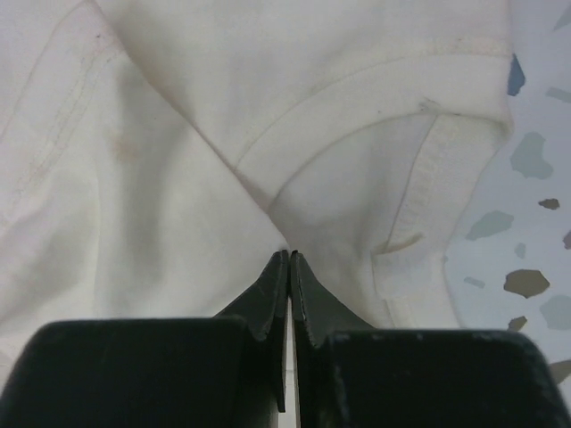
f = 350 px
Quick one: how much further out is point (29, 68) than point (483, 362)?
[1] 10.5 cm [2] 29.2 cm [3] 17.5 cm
[1]
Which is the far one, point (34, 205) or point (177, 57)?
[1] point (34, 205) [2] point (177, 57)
[1]
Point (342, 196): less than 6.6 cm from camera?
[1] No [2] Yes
[1]
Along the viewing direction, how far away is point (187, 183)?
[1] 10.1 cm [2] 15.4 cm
[2]
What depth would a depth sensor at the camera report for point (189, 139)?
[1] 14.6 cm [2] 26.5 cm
[1]
